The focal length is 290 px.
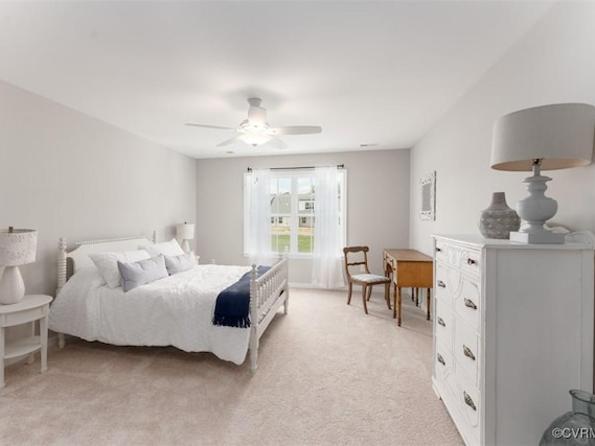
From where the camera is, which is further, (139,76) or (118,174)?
(118,174)

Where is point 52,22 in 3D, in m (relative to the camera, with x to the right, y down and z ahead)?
(-1.47, -1.21, 1.65)

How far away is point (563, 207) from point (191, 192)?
5281 mm

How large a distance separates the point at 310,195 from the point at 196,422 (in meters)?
4.07

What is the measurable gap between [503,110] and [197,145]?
398 cm

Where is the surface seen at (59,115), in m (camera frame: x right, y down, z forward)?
(-2.49, -1.12, 2.86)

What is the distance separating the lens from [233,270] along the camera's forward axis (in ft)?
12.0

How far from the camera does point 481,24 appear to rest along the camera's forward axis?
1773mm

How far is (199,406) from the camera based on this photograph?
1.99 meters

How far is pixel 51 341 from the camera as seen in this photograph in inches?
112

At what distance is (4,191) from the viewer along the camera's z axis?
7.85ft

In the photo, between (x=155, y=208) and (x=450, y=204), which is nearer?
(x=450, y=204)

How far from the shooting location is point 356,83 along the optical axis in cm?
249

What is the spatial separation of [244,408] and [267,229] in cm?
364

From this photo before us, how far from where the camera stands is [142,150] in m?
4.13

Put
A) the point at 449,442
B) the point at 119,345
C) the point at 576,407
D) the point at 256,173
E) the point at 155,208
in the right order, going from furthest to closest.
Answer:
the point at 256,173 → the point at 155,208 → the point at 119,345 → the point at 449,442 → the point at 576,407

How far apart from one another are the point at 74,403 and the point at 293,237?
3941 millimetres

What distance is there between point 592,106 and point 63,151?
413 centimetres

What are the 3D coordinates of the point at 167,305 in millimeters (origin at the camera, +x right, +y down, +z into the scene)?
(-1186, 751, 2549)

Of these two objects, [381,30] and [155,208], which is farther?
[155,208]

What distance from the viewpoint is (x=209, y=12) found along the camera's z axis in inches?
63.1

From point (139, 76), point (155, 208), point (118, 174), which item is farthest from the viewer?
point (155, 208)

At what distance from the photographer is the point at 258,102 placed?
2720 mm
